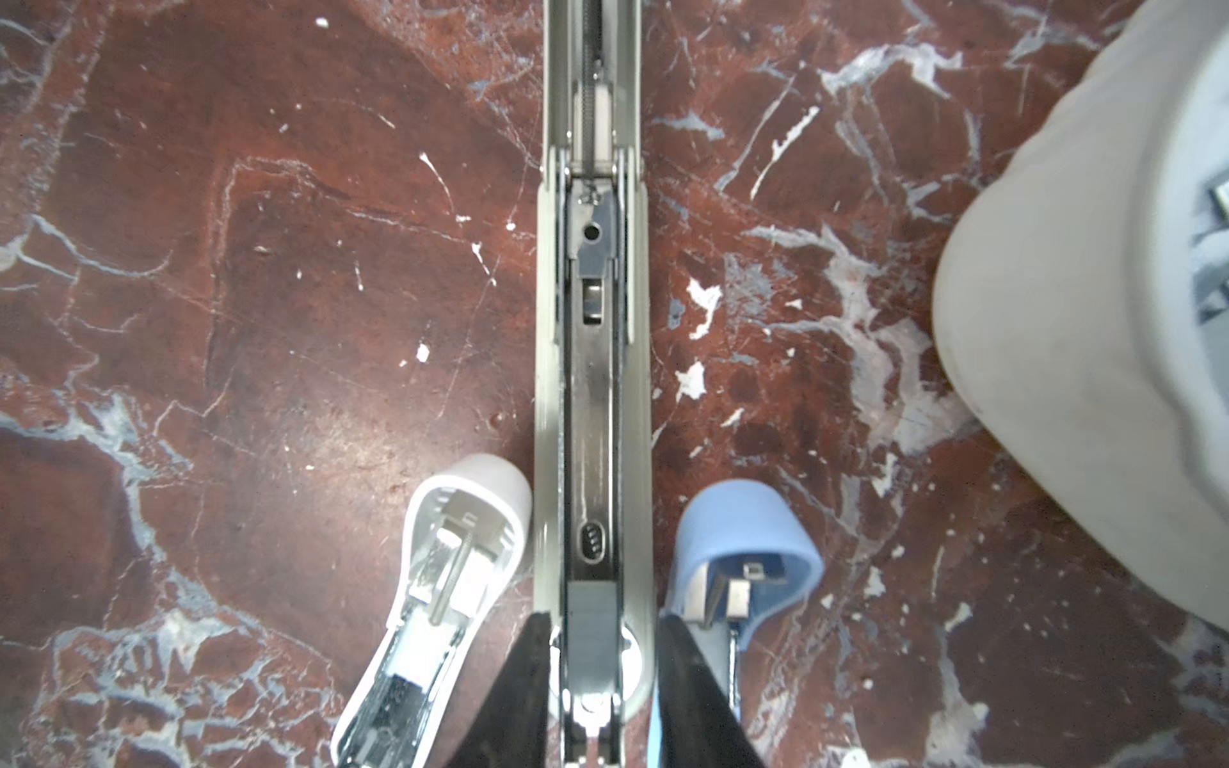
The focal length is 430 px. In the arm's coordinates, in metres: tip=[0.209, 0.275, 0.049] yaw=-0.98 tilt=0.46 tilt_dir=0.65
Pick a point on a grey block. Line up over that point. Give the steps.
Grey block: at (593, 608)
Where the gripper would land: (594, 613)
Error right in the picture ≈ -0.001 m
Error up in the picture ≈ 0.001 m
Picture right, in the arm's axes = (cos(yaw), sin(yaw)) = (cos(-0.98), sin(-0.98)) = (0.557, -0.830)
Picture up, in the arm's axes = (-sin(yaw), cos(yaw)) = (0.830, 0.557)
Move = error right × picture right + error up × picture up = -0.001 × (0.557, -0.830) + 0.001 × (0.830, 0.557) = (0.000, 0.001) m
Goal = tip + move = (0.209, 0.275) + (0.000, 0.001) = (0.209, 0.276) m
Distance to move = √(0.000² + 0.001²) = 0.001 m
Lined up to begin with (within 0.02 m)? 0.001 < 0.02, so yes
